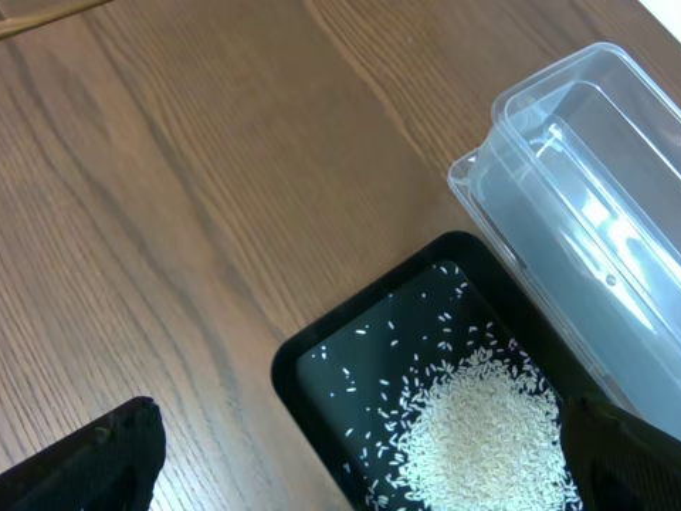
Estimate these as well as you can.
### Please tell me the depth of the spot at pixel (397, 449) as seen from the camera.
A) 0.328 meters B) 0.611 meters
A

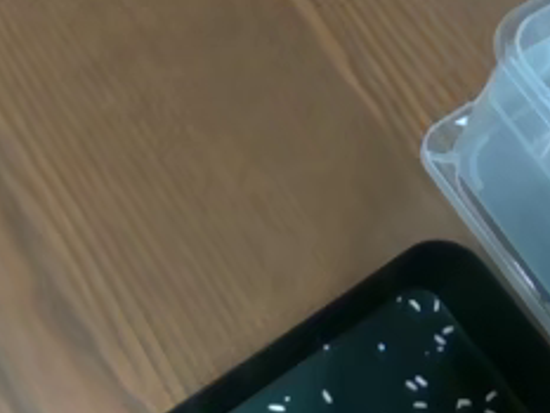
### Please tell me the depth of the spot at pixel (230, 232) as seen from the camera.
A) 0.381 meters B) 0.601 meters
A

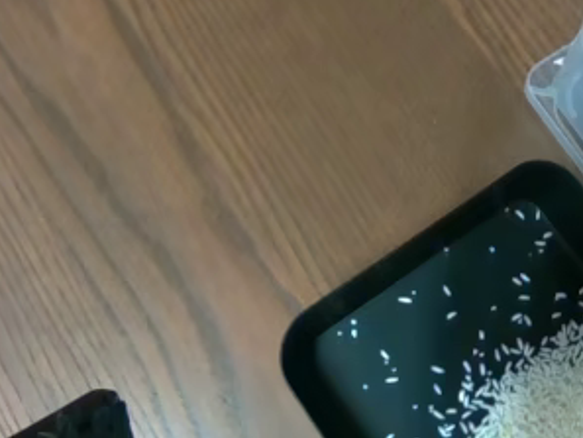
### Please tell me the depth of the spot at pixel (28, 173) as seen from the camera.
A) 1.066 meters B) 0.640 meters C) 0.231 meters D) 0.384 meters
D

